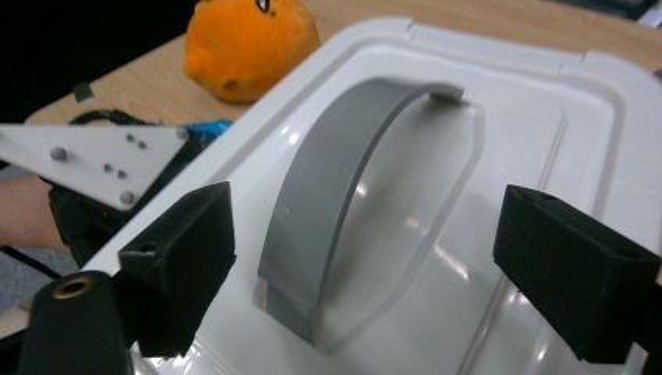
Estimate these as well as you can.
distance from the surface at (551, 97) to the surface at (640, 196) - 5.8 cm
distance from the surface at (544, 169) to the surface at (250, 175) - 12.6 cm
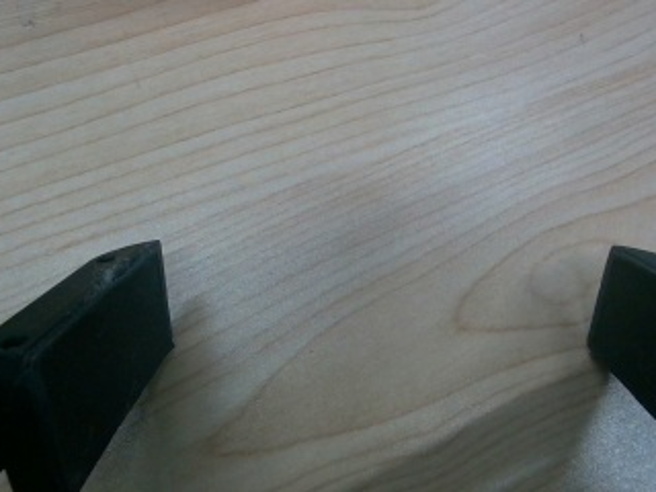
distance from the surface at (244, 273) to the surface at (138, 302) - 3.2 cm
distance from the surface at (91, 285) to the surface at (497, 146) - 10.1 cm
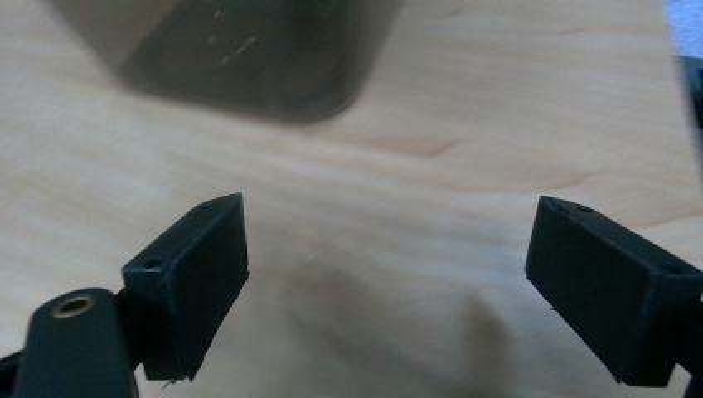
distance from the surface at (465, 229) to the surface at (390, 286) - 3.4 cm
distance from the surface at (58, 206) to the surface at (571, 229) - 17.1 cm
